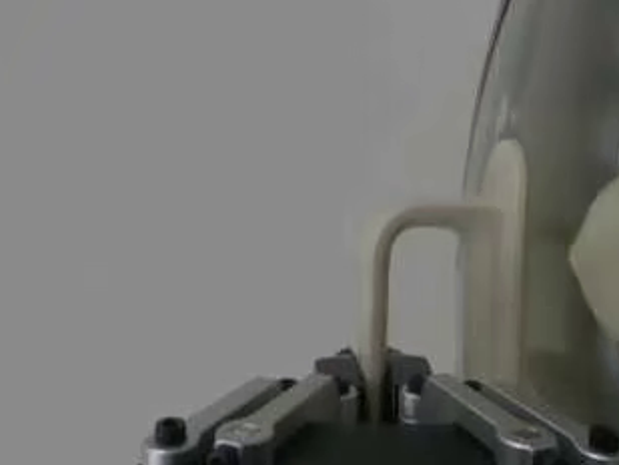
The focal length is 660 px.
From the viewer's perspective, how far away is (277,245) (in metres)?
0.452

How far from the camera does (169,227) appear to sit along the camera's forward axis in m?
0.449

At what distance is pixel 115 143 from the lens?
1.452ft

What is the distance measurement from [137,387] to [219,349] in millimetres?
61

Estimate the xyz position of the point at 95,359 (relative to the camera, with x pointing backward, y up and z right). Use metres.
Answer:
(-0.455, -0.085, -0.144)

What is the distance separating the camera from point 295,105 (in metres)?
0.444

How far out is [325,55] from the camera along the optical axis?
0.442 m

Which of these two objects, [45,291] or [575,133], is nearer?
[575,133]

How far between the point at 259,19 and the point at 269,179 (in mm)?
107

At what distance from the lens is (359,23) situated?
0.440 m

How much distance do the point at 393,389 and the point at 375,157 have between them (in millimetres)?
263

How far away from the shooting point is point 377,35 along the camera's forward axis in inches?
17.38

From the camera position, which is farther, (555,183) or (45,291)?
(45,291)

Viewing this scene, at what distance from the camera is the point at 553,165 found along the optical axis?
0.979 ft

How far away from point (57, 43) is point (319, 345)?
26.8 cm

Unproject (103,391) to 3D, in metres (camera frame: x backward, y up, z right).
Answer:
(-0.457, -0.107, -0.139)

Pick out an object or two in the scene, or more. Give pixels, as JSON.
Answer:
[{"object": "cream handle", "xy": [375, 283]}]
